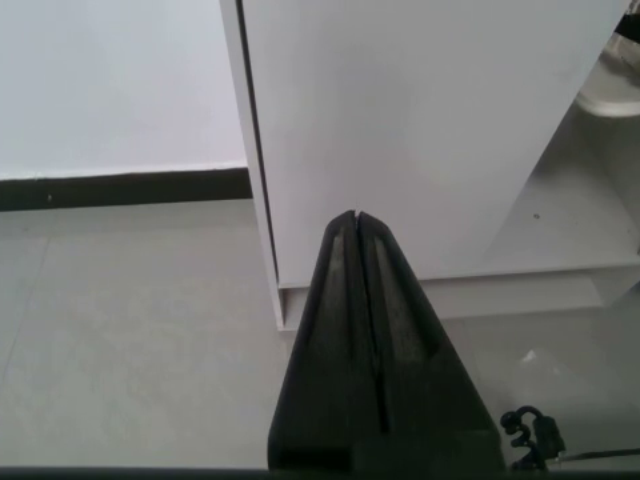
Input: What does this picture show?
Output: A black gripper points toward a white cabinet standing on a pale, shiny floor, with a white wall and dark baseboard to the left and a black coiled cable at the lower right.
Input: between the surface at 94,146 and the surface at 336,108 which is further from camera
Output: The surface at 94,146.
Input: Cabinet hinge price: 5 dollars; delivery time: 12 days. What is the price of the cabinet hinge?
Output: 5 dollars
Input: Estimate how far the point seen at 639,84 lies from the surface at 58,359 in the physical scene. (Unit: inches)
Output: 30.8 in.
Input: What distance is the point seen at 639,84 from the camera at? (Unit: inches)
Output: 15.1 in.
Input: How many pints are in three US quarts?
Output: There are six pints in three US quarts.
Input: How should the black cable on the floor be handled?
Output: Lift it gently without yanking, and keep it clear of anything that could snag it.
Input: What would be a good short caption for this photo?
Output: Gripper facing a white cabinet
